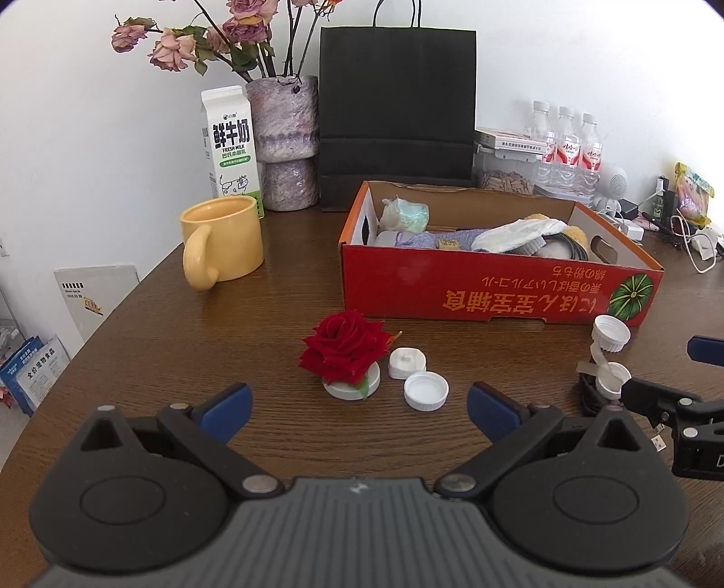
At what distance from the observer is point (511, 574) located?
3.4 cm

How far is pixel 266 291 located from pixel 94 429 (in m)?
0.290

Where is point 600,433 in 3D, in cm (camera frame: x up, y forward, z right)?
(-3.4, 6.6, 6.2)

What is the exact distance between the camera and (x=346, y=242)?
270mm

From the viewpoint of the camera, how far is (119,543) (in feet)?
0.110

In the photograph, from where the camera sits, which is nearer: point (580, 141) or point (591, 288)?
point (591, 288)

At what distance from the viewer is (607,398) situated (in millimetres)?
189

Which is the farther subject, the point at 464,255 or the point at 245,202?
the point at 245,202

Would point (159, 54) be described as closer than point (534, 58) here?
Yes

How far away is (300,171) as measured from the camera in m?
0.550

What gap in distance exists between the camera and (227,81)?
1.766 ft

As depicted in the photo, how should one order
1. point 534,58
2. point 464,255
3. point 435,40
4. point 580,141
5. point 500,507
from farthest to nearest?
point 580,141 > point 534,58 > point 435,40 > point 464,255 > point 500,507

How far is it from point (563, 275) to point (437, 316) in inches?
4.74

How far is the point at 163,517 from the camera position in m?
0.043

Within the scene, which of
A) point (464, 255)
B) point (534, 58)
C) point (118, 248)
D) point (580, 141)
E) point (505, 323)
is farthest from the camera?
point (118, 248)

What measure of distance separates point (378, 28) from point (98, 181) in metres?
0.763

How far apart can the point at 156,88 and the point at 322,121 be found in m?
0.432

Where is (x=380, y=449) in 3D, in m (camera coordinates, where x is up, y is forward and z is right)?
(-0.089, 0.191, 0.012)

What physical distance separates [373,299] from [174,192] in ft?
2.072

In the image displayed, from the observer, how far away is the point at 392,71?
0.446 m

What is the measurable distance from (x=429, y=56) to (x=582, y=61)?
14.99 inches

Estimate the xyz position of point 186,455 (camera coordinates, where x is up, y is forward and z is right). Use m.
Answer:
(-0.038, 0.069, -0.043)

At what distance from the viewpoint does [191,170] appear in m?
0.642
